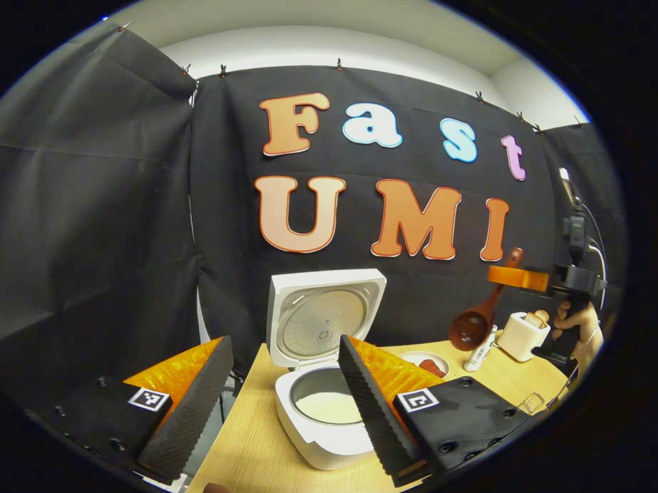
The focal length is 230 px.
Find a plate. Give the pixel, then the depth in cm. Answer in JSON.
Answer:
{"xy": [424, 362], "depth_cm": 63.8}

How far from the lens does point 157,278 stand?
599 mm

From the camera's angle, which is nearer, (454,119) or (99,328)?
(99,328)

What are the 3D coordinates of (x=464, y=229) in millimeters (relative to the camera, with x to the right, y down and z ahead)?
(560, -76, 811)

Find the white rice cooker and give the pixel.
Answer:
(321, 434)

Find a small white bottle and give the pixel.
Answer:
(480,348)

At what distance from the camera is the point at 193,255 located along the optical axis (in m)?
0.816

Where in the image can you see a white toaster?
[522, 334]

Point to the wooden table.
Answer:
(250, 451)

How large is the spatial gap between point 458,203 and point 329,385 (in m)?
0.837

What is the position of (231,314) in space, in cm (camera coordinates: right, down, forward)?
(-42.4, 34.9, 90.4)

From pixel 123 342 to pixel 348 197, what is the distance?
92.8cm

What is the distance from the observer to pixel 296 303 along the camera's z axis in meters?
0.365

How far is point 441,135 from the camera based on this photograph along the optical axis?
771 millimetres

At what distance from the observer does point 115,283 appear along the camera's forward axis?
0.410 metres

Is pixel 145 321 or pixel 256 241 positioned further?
pixel 256 241

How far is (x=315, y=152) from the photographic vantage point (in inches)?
30.93

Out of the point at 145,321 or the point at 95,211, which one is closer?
the point at 95,211

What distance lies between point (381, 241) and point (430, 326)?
18.72 inches

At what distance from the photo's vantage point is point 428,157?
78.3 cm

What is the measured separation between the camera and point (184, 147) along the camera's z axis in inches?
28.41

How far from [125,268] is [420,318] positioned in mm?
1077
